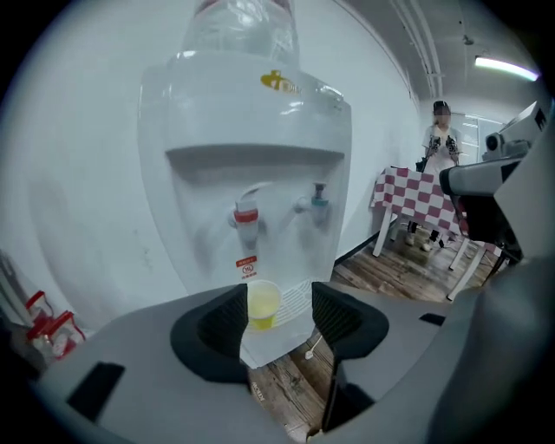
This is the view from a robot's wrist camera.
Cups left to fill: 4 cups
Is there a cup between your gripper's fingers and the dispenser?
Yes, there is.
Which one is closer to the lens, the point at (170,270) or the point at (247,238), in this image?
the point at (247,238)
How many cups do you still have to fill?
4 cups
What is the distance between the camera and the point at (290,281) in centimeters?
26.7 cm
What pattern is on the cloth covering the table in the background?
The cloth has a checkered pattern of dark red and white squares.
Find the depth of the blue tap near (318,199). Use centimeters.
16.8 cm
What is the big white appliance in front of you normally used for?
Dispensing drinking water
Please report the distance between the lens and the red tap near (247,218). Use centimeters.
11.9 cm
